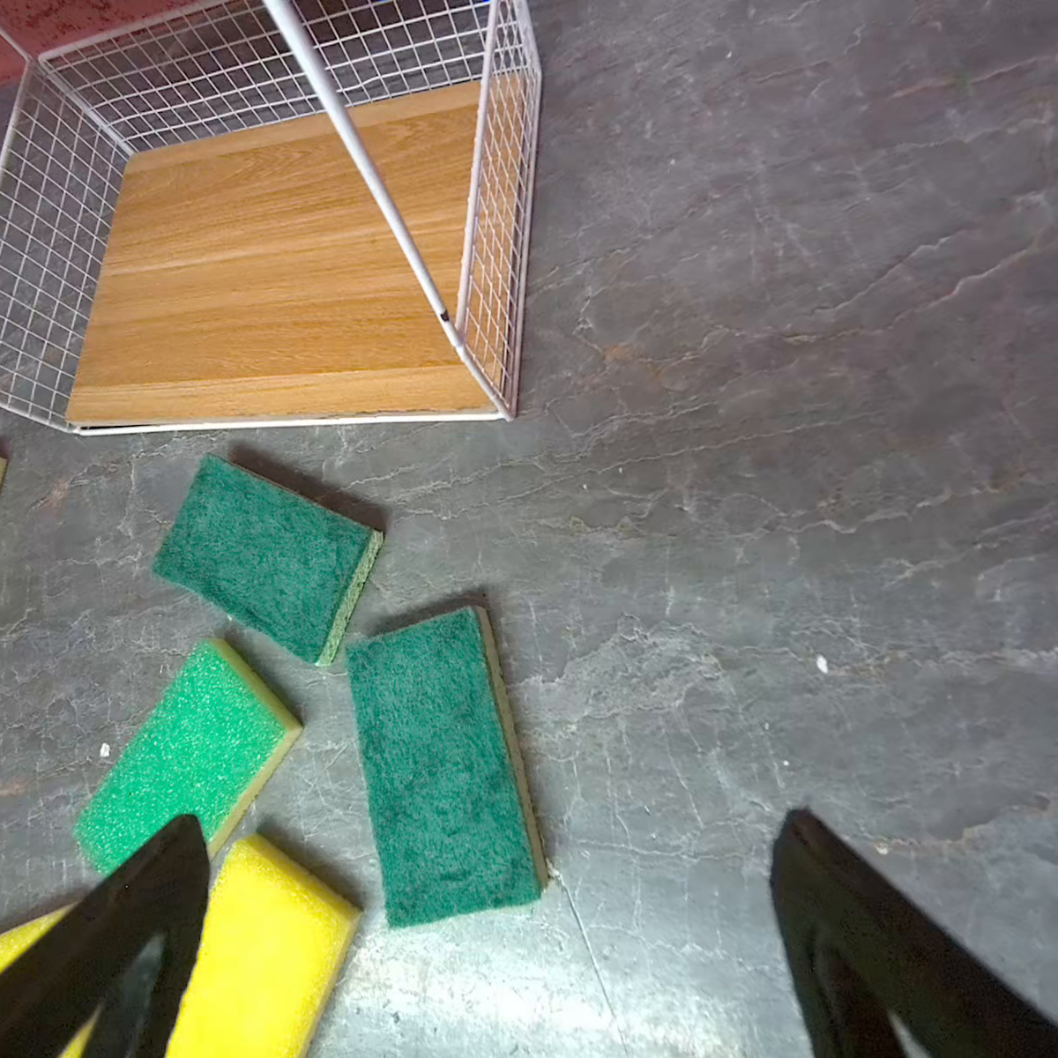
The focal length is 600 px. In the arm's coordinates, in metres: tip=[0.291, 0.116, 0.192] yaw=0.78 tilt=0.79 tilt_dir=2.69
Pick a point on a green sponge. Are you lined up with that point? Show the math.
Green sponge: at (435, 729)
Going straight down, the gripper lands at: (609, 749)
Error right in the image ≈ -0.074 m
Error up in the image ≈ 0.008 m
Image right, in the arm's axes = (cos(yaw), sin(yaw)) = (cos(0.78), sin(0.78)) = (0.711, 0.703)
Image up, in the arm's axes = (-sin(yaw), cos(yaw)) = (-0.703, 0.711)
Move = error right × image right + error up × image up = -0.074 × (0.711, 0.703) + 0.008 × (-0.703, 0.711) = (-0.058, -0.046) m
Target = tip + move = (0.291, 0.116) + (-0.058, -0.046) = (0.233, 0.070) m
Length of the move = √((-0.058)² + (-0.046)²) = 0.074 m
Lined up (within 0.02 m)? 0.074 ≥ 0.02, so no
